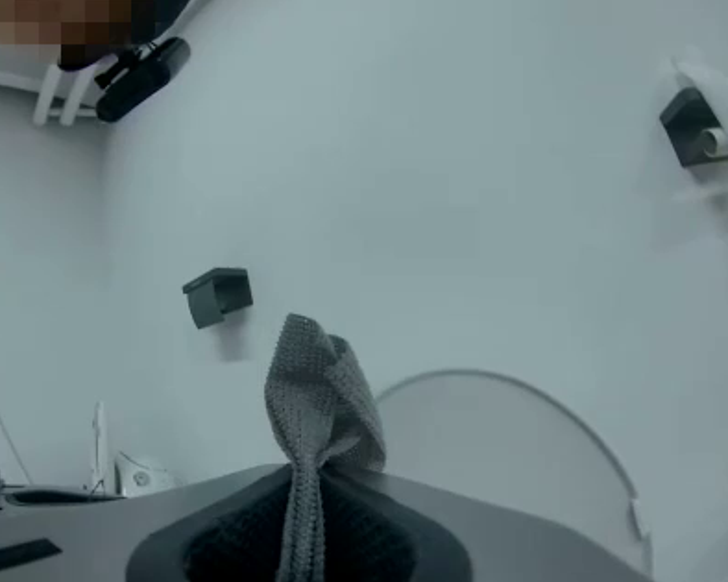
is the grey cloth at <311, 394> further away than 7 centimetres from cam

yes

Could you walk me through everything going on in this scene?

A gripper at the bottom of the view holds a bunched-up grey cloth in front of a plain pale wall. Two dark box-like fixtures are mounted on the wall, and a pale rounded panel that looks like a raised toilet lid stands at the lower right. Another dark object and some white bars are at the top left, next to a pixelated patch.

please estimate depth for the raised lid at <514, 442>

19 centimetres

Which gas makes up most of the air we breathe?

Nitrogen

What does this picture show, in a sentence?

A gripper is holding a crumpled grey cloth in a pale-walled room that looks like a bathroom.

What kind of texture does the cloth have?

A knitted, woven-looking texture

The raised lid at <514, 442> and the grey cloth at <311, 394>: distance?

18 centimetres

